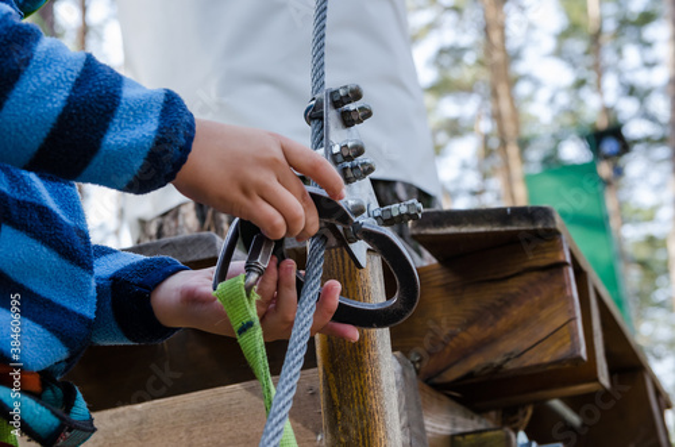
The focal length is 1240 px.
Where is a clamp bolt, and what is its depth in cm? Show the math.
Location: (397, 212)
Opposite edges: (373, 218), (421, 208)
Apparent size = sqrt((421 - 373)^2 + (218 - 208)^2) = 49 px
Actual size: about 3.0 cm
Depth = focal length * actual size / apparent size = 1240 * 3.0 / 49 = 75.9 cm
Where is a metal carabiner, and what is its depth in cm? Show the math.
Location: (335, 230)
Opposite edges: (230, 232), (419, 284)
Apparent size = sqrt((419 - 230)^2 + (284 - 232)^2) = 196 px
Actual size: about 11.6 cm
Depth = focal length * actual size / apparent size = 1240 * 11.6 / 196 = 73.4 cm
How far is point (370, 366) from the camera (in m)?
0.791
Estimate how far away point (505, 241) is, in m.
1.036
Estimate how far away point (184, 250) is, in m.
0.991
